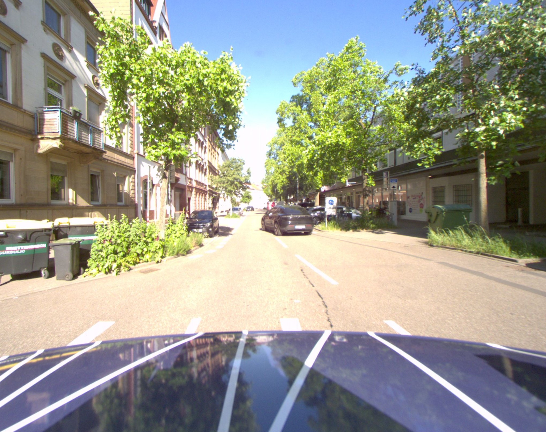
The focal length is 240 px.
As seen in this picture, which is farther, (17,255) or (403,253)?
(403,253)

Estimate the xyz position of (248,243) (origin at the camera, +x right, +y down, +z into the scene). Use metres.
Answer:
(-1.25, 1.29, 11.63)

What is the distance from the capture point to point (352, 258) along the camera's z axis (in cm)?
832

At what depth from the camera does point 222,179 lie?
30664 mm

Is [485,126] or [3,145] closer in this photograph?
[3,145]

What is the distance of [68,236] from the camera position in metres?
5.69

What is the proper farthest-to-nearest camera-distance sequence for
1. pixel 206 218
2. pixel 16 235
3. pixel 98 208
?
pixel 206 218
pixel 98 208
pixel 16 235

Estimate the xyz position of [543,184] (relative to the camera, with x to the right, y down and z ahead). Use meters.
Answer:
(15.42, -1.87, 15.99)

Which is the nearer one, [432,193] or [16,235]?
[16,235]

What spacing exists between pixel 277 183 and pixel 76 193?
155ft

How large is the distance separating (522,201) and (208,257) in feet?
63.7

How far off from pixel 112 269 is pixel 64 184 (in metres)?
6.40

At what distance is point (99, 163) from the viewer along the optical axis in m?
10.00

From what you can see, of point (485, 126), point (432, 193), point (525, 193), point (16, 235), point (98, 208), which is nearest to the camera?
point (16, 235)

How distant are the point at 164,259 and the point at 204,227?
5010mm

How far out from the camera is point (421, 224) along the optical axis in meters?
19.9

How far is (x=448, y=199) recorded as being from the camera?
61.1 feet

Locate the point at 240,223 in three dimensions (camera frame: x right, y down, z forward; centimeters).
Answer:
(-342, 71, 2413)

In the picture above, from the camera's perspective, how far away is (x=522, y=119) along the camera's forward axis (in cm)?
855

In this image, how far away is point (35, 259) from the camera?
4.92 metres

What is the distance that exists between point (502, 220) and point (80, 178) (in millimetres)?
24656

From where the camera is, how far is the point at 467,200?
18.0 metres

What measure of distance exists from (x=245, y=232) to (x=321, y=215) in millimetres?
7733
